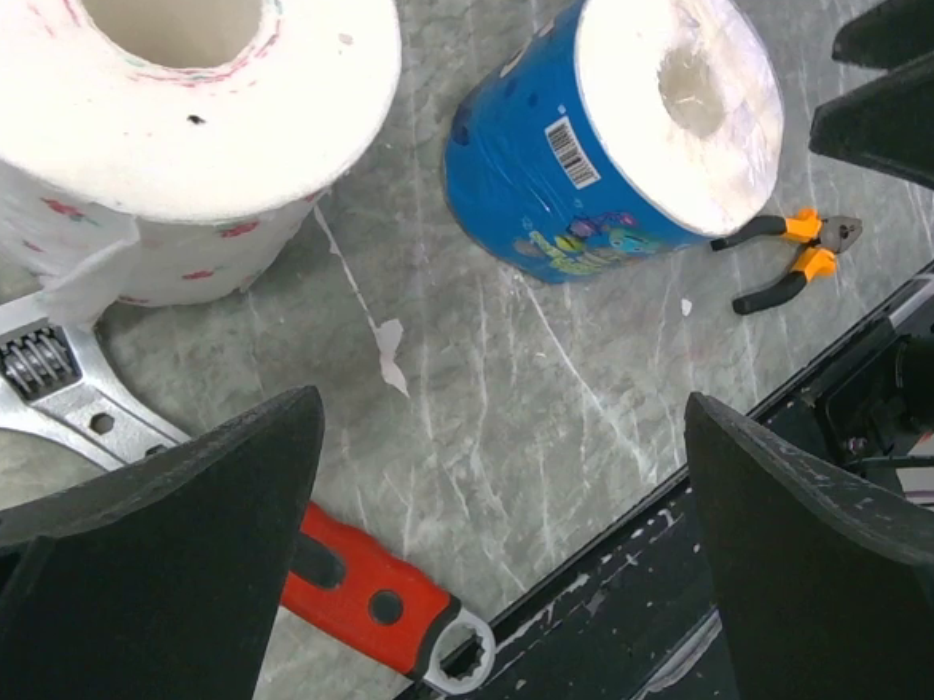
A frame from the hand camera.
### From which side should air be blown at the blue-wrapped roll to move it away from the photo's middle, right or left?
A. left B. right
A. left

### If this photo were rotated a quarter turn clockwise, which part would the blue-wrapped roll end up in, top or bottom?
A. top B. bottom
B. bottom

